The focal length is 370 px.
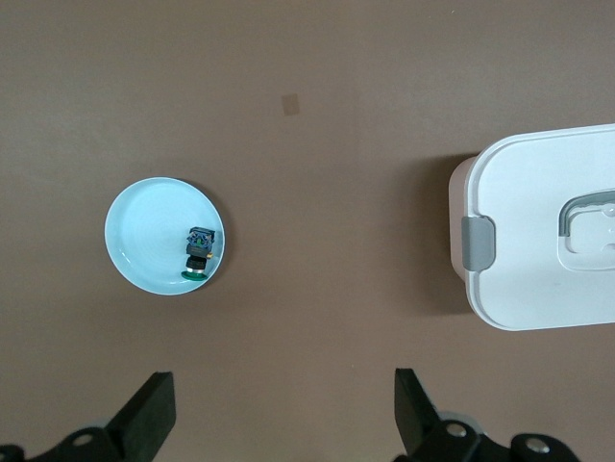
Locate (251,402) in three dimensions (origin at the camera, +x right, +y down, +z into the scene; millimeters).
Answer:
(-103, 291, 644)

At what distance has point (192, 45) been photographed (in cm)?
53.3

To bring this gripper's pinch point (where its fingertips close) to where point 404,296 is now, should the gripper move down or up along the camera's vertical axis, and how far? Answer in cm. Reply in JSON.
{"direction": "down", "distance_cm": 3.8}

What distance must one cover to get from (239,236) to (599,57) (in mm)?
590

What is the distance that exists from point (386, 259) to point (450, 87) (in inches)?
10.76

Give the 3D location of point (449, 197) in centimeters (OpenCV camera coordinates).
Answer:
(21.1, -5.7, 56.5)

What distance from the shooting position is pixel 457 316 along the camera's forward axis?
0.61 m

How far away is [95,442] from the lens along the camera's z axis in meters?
0.10

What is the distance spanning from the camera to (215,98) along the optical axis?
0.55 metres

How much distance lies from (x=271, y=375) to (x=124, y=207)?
14.32 inches

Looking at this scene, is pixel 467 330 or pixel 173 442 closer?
pixel 467 330

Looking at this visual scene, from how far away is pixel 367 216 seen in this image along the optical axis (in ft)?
1.91

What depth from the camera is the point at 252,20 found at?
527 mm

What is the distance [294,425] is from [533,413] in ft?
1.38

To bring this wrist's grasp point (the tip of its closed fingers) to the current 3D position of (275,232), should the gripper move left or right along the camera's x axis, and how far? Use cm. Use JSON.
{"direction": "left", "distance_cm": 4.5}

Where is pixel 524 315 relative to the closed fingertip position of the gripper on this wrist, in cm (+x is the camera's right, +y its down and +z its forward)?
(27.1, 3.5, 28.6)

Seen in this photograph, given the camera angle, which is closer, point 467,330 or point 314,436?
point 467,330

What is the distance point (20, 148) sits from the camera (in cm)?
56.3

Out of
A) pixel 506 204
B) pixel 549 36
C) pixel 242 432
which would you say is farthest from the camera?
pixel 242 432

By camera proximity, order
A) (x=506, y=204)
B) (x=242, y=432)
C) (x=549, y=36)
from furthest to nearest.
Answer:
(x=242, y=432), (x=549, y=36), (x=506, y=204)

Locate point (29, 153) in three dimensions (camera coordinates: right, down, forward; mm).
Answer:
(-430, -124, 564)

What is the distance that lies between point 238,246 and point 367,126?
27.0 centimetres

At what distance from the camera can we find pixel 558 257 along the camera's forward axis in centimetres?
43.3

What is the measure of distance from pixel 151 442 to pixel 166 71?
0.54 m

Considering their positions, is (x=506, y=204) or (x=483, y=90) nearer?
(x=506, y=204)

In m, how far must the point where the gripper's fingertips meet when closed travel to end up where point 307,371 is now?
0.50

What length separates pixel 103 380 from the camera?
0.64 meters
